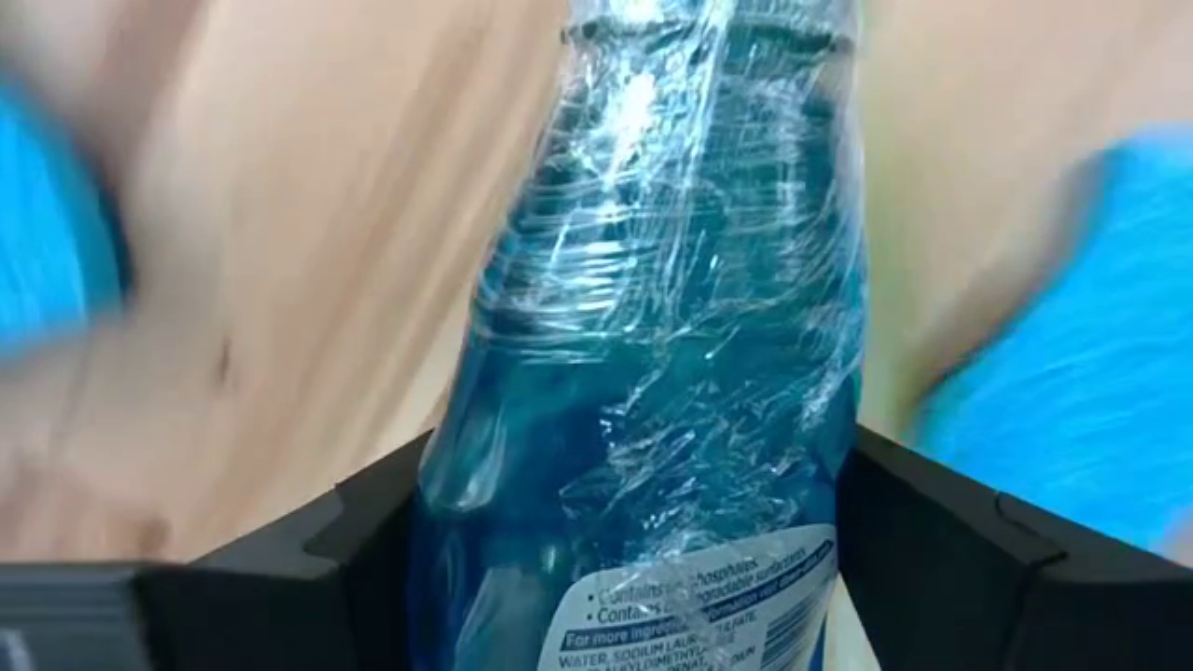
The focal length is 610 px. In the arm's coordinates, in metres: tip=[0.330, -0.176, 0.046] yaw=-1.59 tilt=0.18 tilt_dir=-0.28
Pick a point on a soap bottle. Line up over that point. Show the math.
Soap bottle: pixel (653, 375)
Going straight down, the gripper lands at: (656, 444)
Gap right in the image ≈ -0.006 m
Gap up in the image ≈ 0.023 m
Image right, in the arm's axes = (cos(yaw), sin(yaw)) = (cos(-1.59), sin(-1.59)) = (-0.019, -1.000)
Image up, in the arm's axes = (-sin(yaw), cos(yaw)) = (1.000, -0.019)
Move = gap right × image right + gap up × image up = -0.006 × (-0.019, -1.000) + 0.023 × (1.000, -0.019) = (0.023, 0.006) m
Target = tip + move = (0.330, -0.176) + (0.023, 0.006) = (0.353, -0.170) m
Distance to move = √(0.023² + 0.006²) = 0.024 m
Already lined up (within 0.02 m)? 0.024 ≥ 0.02, so no
